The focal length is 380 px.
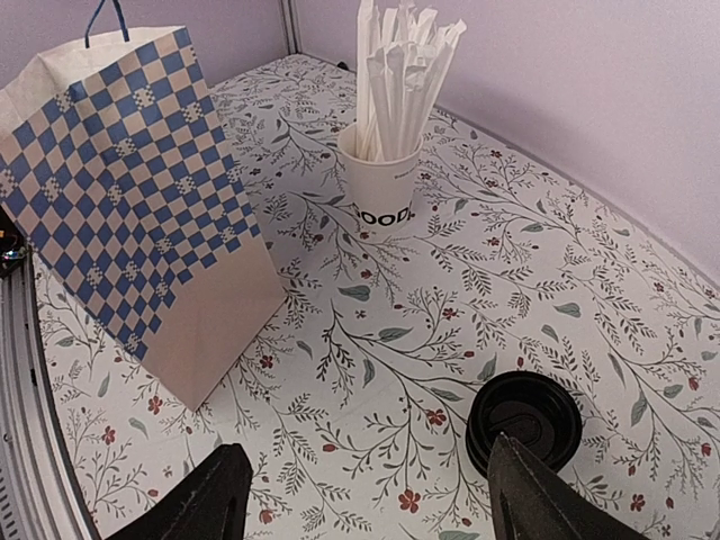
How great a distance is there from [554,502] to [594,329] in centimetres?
34.7

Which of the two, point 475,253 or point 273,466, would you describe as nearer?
point 273,466

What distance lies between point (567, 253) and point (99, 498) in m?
0.561

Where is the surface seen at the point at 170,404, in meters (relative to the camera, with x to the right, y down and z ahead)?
(-0.183, 0.131, 0.320)

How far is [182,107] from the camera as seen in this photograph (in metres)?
0.199

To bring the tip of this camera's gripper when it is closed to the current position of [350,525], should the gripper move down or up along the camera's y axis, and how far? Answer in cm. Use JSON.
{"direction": "down", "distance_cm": 14.8}

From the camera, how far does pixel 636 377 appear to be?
30.4 centimetres

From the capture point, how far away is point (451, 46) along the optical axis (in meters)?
0.282

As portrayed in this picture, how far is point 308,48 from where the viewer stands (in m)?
0.853

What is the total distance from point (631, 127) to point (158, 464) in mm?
655

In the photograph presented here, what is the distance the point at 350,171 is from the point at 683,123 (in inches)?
16.21

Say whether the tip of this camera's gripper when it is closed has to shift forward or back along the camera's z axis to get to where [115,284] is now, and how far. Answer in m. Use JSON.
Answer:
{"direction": "forward", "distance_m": 0.115}

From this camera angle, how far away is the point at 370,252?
0.423 m

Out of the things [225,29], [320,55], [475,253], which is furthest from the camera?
[320,55]

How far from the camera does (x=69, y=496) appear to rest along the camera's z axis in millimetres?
253

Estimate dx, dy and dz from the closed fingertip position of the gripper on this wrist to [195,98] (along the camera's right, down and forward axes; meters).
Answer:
(-0.101, -0.154, 0.107)

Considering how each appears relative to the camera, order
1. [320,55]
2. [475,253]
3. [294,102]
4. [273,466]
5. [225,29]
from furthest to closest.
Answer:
[320,55], [225,29], [294,102], [475,253], [273,466]

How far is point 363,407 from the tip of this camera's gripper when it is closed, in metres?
0.232

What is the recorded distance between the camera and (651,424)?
27.2cm

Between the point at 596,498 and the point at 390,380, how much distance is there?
216 mm

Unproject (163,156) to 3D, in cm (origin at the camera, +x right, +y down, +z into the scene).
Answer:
(-12.6, -7.0, 21.5)

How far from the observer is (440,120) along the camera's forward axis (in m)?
0.592

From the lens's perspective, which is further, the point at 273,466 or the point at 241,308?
the point at 241,308

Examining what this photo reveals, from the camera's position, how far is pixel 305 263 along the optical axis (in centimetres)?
41.8

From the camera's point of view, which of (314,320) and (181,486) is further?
(314,320)

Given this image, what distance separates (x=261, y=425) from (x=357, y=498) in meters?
0.104

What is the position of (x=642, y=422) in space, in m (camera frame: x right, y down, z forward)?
(0.266, 0.146, 0.275)
